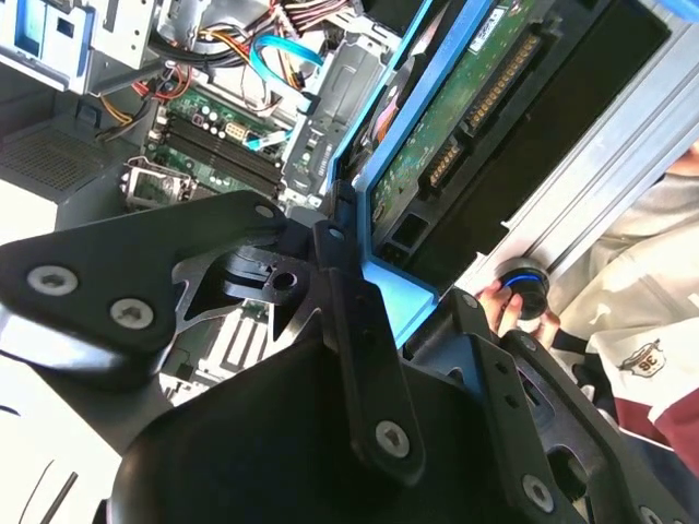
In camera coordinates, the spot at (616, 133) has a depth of 45.3 cm.
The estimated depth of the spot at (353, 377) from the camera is 7.3 cm.
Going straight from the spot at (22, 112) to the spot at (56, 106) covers 5.0 cm.
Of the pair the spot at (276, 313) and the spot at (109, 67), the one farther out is the spot at (109, 67).
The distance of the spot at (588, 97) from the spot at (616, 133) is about 42.6 cm.
